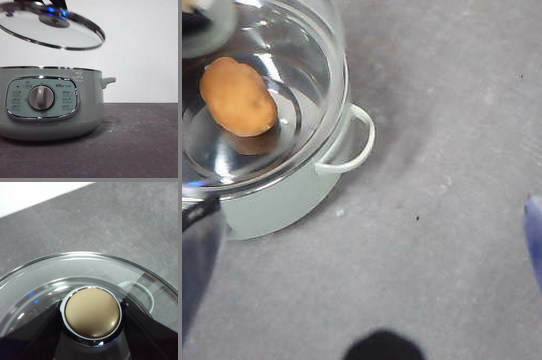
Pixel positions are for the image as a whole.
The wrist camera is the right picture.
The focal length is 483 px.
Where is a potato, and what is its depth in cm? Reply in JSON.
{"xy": [238, 95], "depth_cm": 48.0}
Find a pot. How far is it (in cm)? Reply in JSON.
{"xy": [289, 213], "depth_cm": 46.7}
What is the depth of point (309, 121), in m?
0.51
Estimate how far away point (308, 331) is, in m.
0.47
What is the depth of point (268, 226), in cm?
46.8
